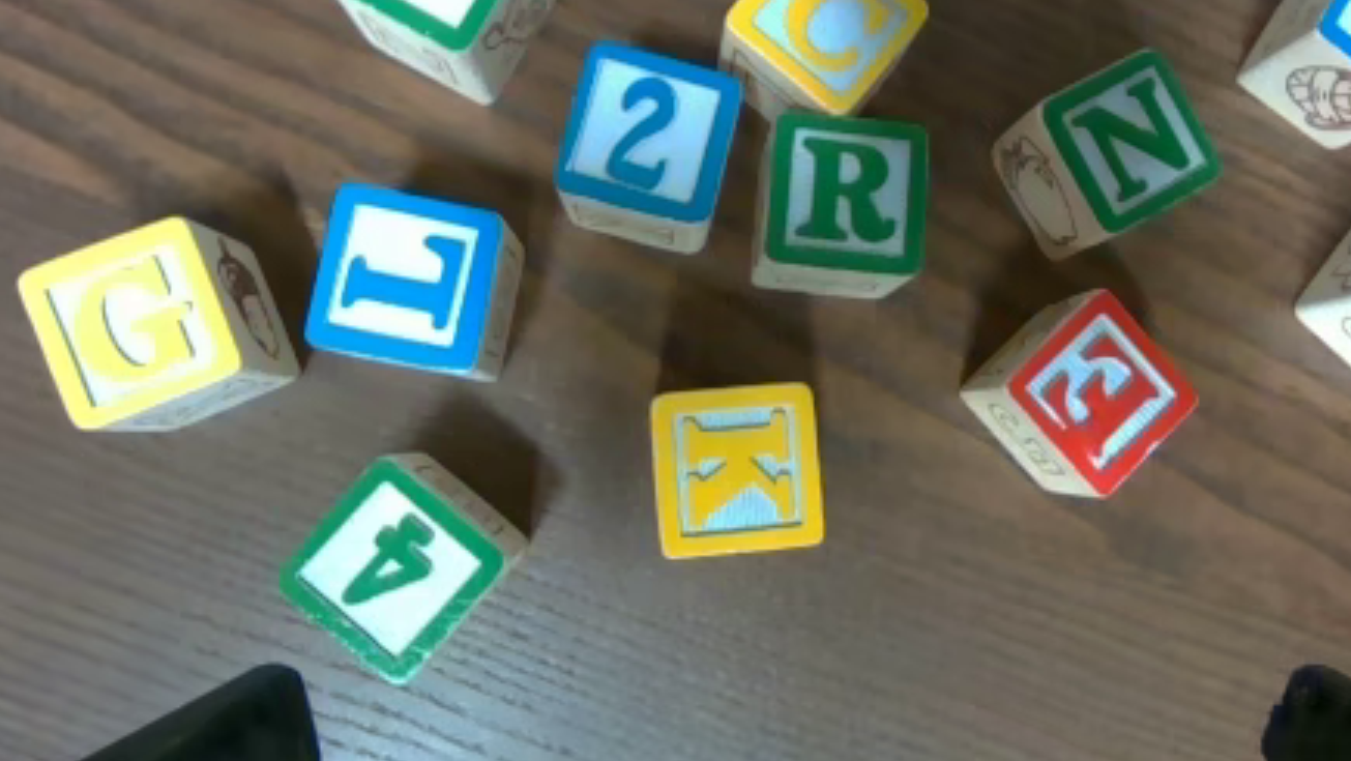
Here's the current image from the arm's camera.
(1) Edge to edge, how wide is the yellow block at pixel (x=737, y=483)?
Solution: approx. 0.030 metres
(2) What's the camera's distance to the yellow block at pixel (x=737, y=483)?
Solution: approx. 0.185 metres
